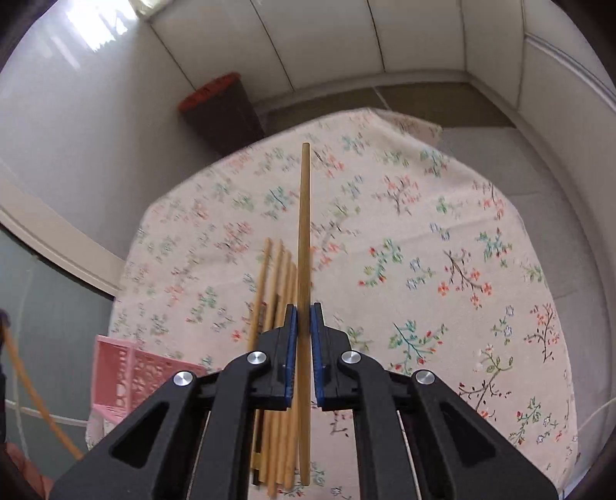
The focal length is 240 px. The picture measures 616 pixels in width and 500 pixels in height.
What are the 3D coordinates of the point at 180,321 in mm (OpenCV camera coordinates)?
(-152, 83, 257)

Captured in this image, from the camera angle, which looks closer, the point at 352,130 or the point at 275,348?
the point at 275,348

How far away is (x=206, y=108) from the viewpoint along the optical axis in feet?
2.079

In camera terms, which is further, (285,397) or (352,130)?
(352,130)

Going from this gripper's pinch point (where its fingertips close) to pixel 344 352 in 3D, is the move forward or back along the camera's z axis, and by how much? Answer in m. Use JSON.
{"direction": "back", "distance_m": 0.052}

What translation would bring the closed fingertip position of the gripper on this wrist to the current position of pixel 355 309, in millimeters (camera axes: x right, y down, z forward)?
(44, 11, 71)

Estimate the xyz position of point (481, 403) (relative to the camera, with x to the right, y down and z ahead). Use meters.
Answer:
(0.143, 0.120, 0.121)

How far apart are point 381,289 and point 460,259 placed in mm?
81

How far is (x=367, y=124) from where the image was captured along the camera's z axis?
291 millimetres

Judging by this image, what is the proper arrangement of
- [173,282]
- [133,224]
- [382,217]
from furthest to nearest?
[133,224]
[173,282]
[382,217]

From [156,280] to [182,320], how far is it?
0.099m

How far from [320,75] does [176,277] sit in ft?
3.111

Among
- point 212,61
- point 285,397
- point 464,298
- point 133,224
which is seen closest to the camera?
point 285,397

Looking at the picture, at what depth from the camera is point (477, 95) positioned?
62.9cm

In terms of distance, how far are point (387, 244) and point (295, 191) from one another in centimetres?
13.1

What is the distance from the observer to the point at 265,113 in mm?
951

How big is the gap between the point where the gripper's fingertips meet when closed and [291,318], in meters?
0.027

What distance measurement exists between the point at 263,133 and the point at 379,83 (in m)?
0.556

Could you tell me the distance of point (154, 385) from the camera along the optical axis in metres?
0.147

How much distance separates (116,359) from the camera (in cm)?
14.9

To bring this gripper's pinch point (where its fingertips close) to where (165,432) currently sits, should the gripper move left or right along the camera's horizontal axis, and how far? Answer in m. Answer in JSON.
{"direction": "left", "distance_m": 0.035}

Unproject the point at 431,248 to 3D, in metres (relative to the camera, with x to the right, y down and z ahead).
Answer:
(0.119, -0.006, 0.200)

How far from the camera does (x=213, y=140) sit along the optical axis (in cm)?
78.6

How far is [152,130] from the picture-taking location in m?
0.587

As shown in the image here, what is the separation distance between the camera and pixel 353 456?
0.137 m

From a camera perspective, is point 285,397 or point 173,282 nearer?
point 285,397

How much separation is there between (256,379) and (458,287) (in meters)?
0.185
